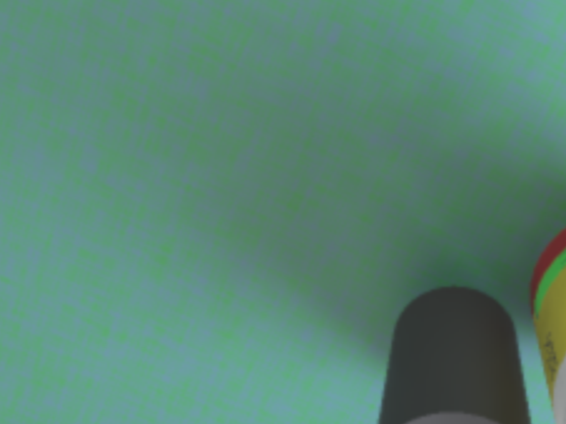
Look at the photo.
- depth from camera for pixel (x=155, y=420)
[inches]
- 11.1 inches
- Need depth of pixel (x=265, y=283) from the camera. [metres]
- 0.251 metres
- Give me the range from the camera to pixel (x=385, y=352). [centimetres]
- 25.0 centimetres
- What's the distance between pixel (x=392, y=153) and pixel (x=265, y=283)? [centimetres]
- 6.5 centimetres
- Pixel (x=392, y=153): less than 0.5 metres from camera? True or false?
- true
